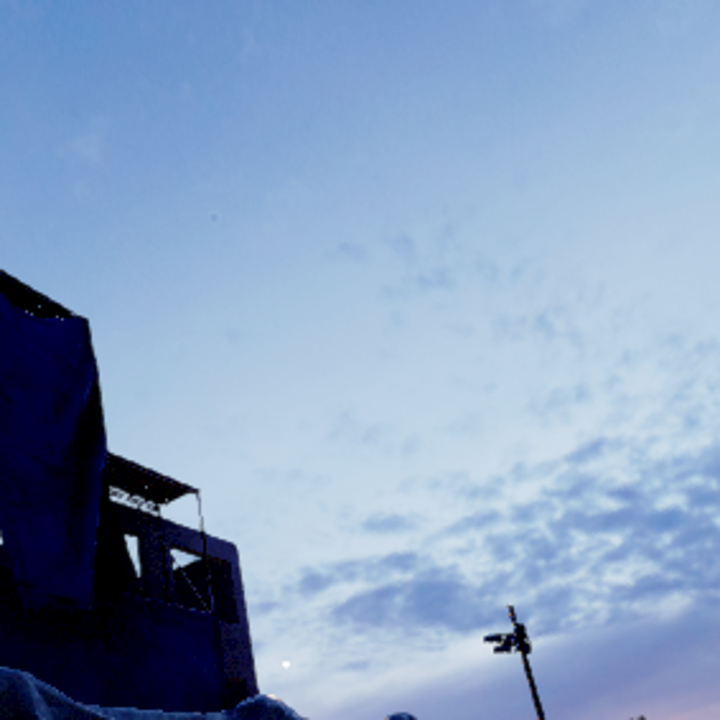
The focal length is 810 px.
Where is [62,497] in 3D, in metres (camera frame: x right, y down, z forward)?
(-6.74, 3.31, 18.83)

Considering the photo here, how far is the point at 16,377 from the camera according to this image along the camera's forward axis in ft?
63.9

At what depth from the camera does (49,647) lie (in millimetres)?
16689

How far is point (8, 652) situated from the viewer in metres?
15.8

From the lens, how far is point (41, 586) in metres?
16.7

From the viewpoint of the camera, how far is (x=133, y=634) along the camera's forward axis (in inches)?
745

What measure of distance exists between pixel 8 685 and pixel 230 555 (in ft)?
80.9

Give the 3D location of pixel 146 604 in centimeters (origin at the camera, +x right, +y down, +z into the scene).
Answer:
(-525, 618, 1980)

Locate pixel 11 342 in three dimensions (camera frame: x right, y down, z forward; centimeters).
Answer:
(-803, -17, 1993)

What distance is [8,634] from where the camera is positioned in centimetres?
1603

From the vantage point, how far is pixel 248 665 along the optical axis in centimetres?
2504

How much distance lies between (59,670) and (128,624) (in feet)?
8.08

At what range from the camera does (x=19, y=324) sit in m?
20.5

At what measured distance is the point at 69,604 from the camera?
55.9 feet
